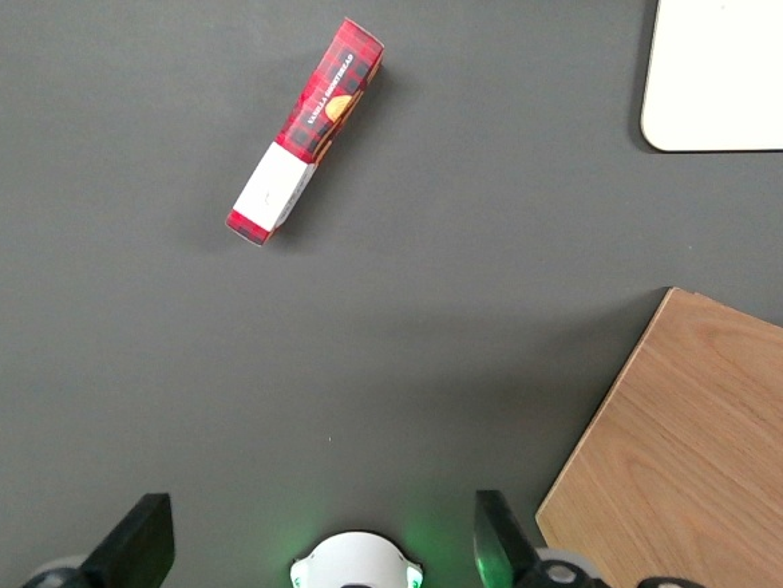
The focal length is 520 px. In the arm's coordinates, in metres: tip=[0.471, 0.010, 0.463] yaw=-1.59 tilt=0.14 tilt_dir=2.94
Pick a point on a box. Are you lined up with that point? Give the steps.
Box: at (350, 63)
Where the gripper would land: (354, 256)
Gap right in the picture ≈ 0.001 m
Gap up in the picture ≈ 0.186 m
Picture right, in the arm's axes = (cos(yaw), sin(yaw)) = (cos(-1.59), sin(-1.59)) = (-0.019, -1.000)
Picture up, in the arm's axes = (-sin(yaw), cos(yaw)) = (1.000, -0.019)
Move = gap right × picture right + gap up × picture up = 0.001 × (-0.019, -1.000) + 0.186 × (1.000, -0.019) = (0.186, -0.005) m
Goal = tip + move = (0.471, 0.010) + (0.186, -0.005) = (0.657, 0.005) m
Length of the move = √(0.186² + (-0.005)²) = 0.186 m
Lined up (within 0.02 m)? 0.186 ≥ 0.02, so no
